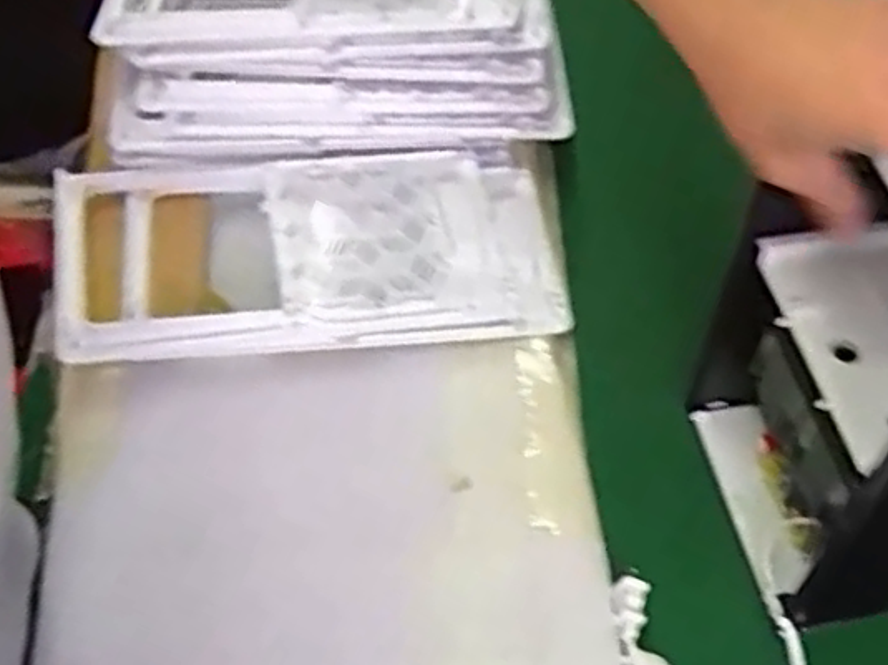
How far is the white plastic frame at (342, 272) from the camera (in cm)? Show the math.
Edge pixels: (55, 269), (554, 243)
Actual size ~ 41.4 cm
Apparent size = sqrt((554 - 55)**2 + (269 - 243)**2) = 500 px
Focal length ~ 990 px
Depth = focal length * actual size / apparent size = 990 * 41.4 / 500 = 82.0 cm
